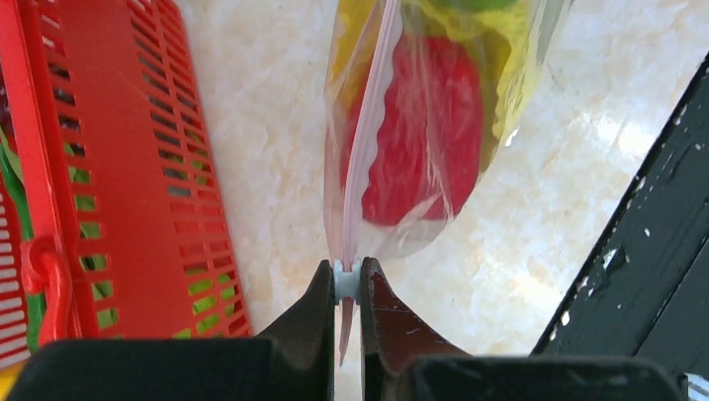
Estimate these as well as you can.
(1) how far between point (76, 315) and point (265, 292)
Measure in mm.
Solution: Around 237 mm.
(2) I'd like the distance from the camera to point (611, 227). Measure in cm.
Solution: Around 35.4 cm.
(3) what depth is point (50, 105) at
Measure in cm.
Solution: Around 20.9 cm.
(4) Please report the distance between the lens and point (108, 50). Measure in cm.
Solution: Around 29.3 cm.
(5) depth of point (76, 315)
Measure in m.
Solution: Around 0.186 m.
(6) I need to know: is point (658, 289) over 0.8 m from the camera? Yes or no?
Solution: No.
